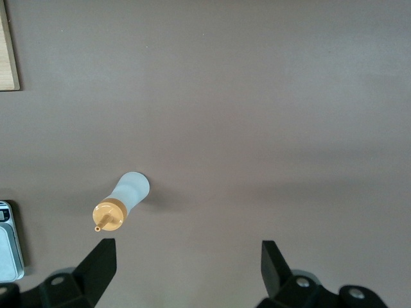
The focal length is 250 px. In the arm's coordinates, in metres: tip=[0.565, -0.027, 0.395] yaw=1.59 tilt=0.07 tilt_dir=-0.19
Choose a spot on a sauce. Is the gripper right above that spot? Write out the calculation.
Sauce: pixel (123, 202)
Going straight down, the gripper lands at: (202, 149)
Offset right in the image ~ -0.136 m
Offset up in the image ~ -0.069 m
Image right, in the arm's axes = (cos(yaw), sin(yaw)) = (cos(1.59), sin(1.59)) = (-0.019, 1.000)
Image up, in the arm's axes = (-sin(yaw), cos(yaw)) = (-1.000, -0.019)
Move = offset right * image right + offset up * image up = -0.136 * (-0.019, 1.000) + (-0.069) * (-1.000, -0.019) = (0.072, -0.135) m
Target = tip + move = (0.565, -0.027) + (0.072, -0.135) = (0.637, -0.162) m
Distance to move = sqrt(0.072**2 + (-0.135)**2) = 0.153 m
Lined up (within 0.02 m)? 0.153 >= 0.02, so no
